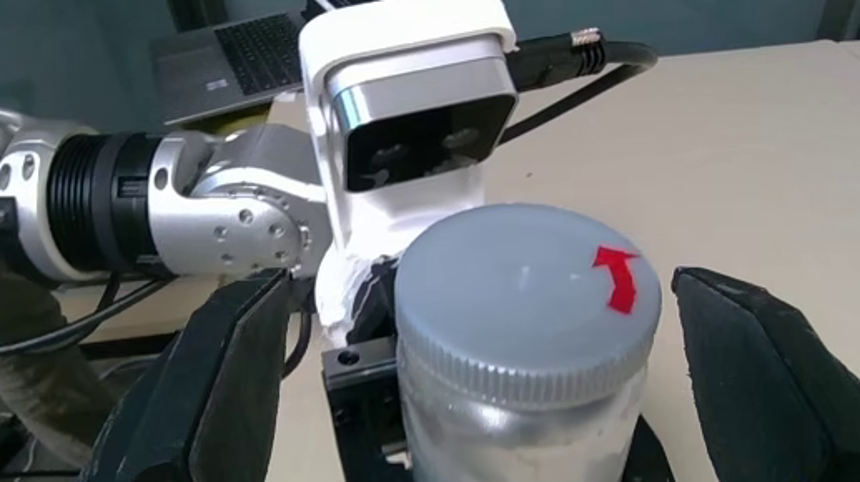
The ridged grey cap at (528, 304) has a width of 41 millimetres.
